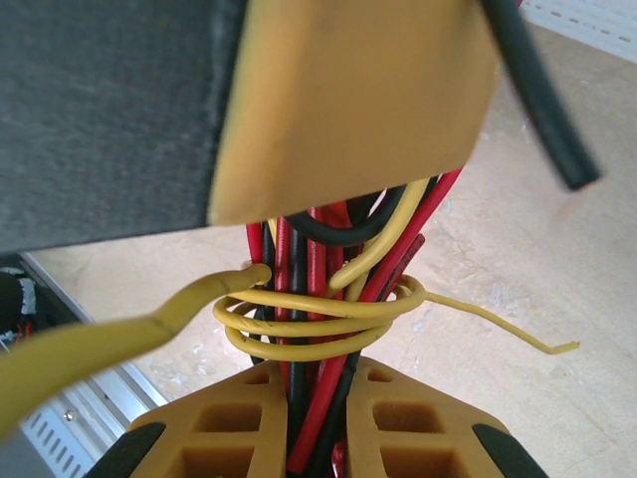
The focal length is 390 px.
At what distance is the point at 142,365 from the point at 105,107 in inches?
14.37

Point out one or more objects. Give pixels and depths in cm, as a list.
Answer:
- yellow coil (310, 321): 7.3 cm

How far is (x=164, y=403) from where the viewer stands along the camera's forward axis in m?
0.334

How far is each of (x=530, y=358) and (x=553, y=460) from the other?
0.062 m

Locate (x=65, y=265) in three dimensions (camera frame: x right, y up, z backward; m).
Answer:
(-0.252, -0.029, -0.391)

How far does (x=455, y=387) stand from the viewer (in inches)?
10.45

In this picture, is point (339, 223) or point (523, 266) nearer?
point (339, 223)

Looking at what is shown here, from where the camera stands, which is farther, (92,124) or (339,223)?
(339,223)

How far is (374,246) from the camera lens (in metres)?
0.071

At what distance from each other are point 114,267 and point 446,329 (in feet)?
0.987

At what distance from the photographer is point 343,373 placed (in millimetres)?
74

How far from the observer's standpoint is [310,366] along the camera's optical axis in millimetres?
74

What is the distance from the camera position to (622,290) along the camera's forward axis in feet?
0.799

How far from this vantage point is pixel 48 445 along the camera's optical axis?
0.366 m

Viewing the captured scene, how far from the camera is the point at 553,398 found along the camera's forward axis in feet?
0.810

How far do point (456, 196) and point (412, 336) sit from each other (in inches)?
4.13

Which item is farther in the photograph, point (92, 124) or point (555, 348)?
point (555, 348)

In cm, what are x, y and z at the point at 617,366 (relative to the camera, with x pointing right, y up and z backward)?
(18.5, -8.0, -23.9)
